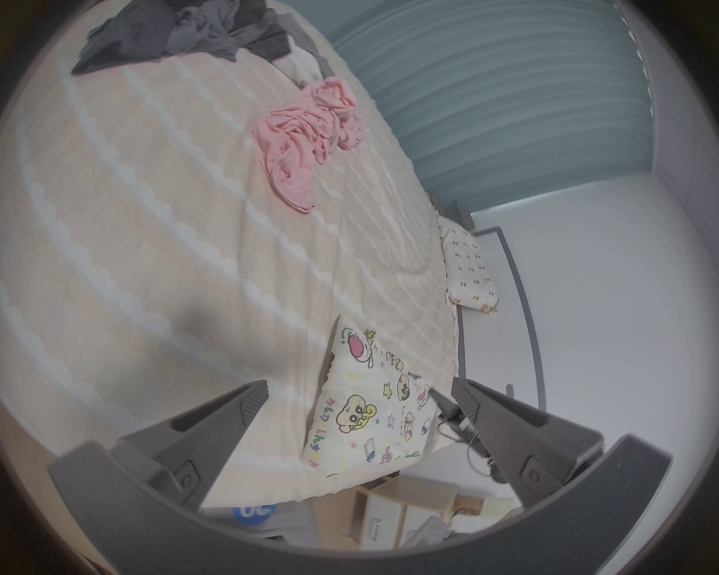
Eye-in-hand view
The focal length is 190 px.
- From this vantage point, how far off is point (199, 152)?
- 5.6 inches.
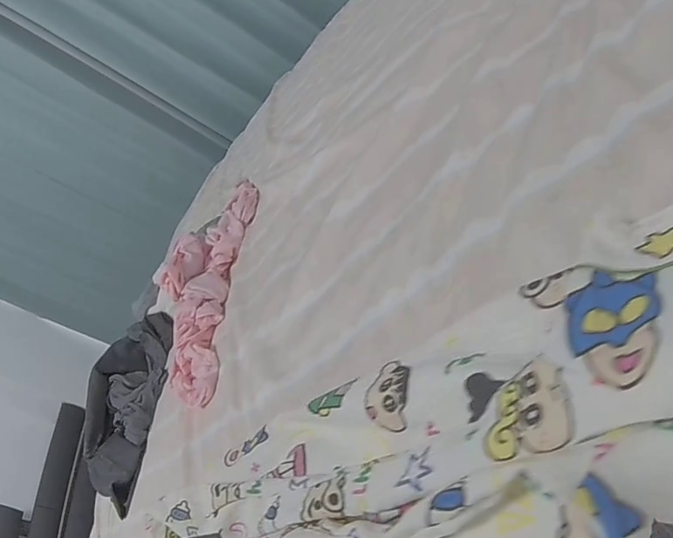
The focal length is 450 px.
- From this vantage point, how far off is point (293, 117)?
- 36.3 inches.
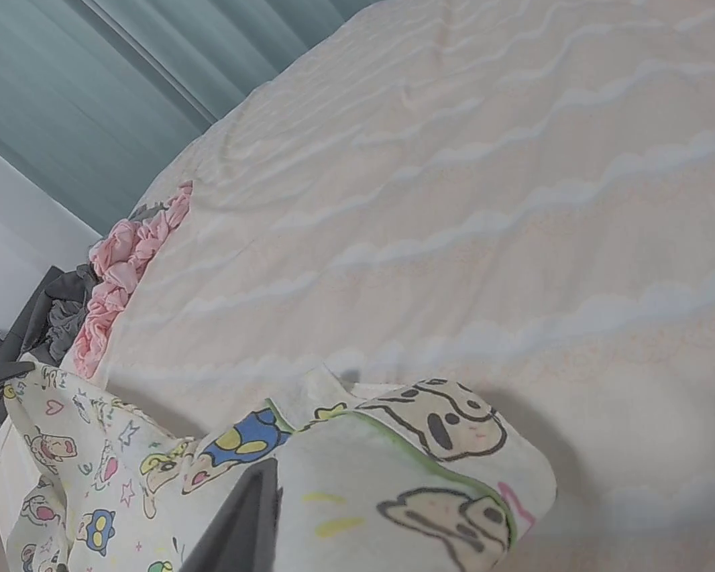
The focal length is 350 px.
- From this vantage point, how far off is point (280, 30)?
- 44.4 inches.
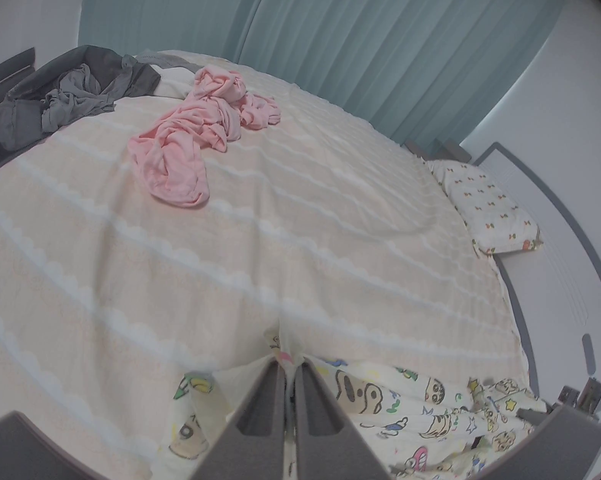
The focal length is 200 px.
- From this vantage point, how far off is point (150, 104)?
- 11.8 inches.
